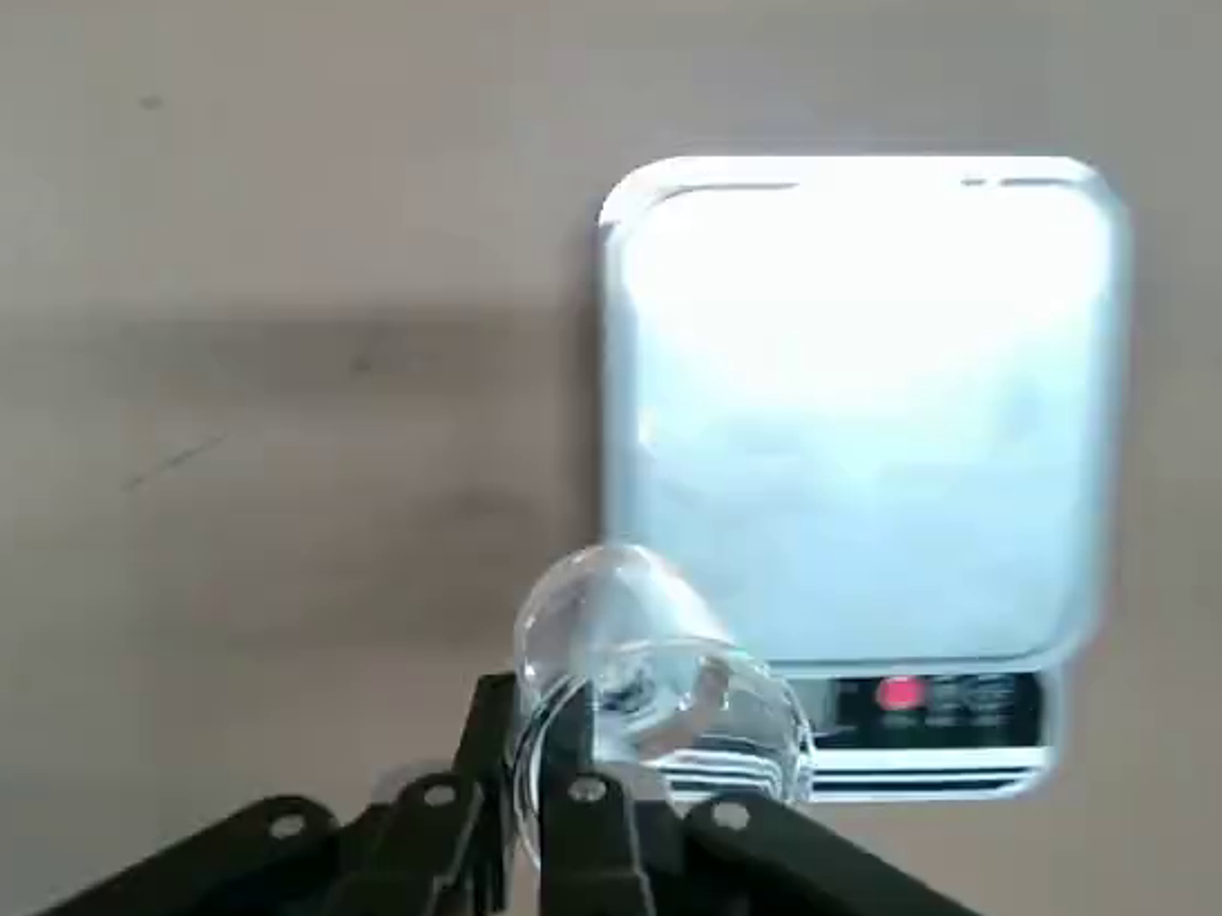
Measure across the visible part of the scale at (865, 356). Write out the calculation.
Real size ≈ 20.4 cm
Opposite edges: (864, 157), (864, 798)
Apparent size = 798 − 157 = 641 px
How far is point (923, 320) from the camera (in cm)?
24.2
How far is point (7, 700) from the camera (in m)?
0.29
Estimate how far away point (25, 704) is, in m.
0.29
